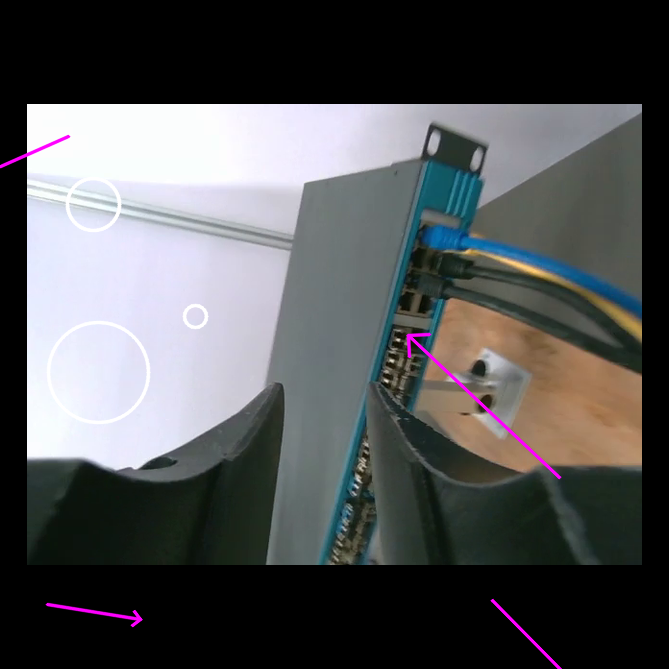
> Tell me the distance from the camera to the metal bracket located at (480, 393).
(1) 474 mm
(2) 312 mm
1
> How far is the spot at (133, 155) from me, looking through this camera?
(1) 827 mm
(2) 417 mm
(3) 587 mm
3
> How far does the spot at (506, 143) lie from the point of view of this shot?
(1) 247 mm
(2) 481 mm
2
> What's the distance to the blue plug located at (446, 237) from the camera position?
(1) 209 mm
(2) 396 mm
1
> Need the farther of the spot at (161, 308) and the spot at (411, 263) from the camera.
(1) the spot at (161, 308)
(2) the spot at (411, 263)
1
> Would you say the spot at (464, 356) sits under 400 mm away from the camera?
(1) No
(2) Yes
1
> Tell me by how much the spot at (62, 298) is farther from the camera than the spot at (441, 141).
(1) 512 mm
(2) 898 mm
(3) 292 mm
1
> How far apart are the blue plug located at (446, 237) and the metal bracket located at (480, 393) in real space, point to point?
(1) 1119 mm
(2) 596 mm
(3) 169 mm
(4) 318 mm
4
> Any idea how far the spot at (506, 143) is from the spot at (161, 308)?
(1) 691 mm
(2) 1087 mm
1
